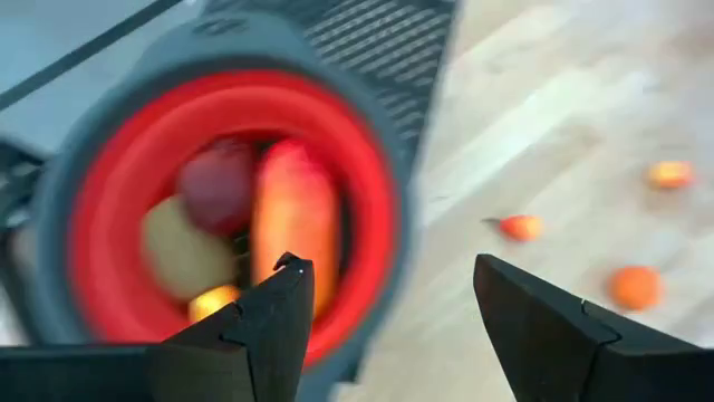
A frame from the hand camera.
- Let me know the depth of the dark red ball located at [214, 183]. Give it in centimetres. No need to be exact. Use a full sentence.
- The range from the camera to the dark red ball located at [214, 183] is 19 cm.
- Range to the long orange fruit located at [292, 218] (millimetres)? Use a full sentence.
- In camera coordinates, the long orange fruit located at [292, 218] has a depth of 209 mm.
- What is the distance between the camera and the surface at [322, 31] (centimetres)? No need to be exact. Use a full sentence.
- The depth of the surface at [322, 31] is 31 cm.
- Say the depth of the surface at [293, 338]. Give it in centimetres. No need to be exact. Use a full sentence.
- Relative to the camera, the surface at [293, 338] sits at a depth of 8 cm.
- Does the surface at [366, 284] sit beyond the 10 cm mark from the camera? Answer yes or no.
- yes
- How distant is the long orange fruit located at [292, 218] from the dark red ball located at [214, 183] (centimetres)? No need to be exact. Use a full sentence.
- The dark red ball located at [214, 183] and the long orange fruit located at [292, 218] are 5 cm apart.
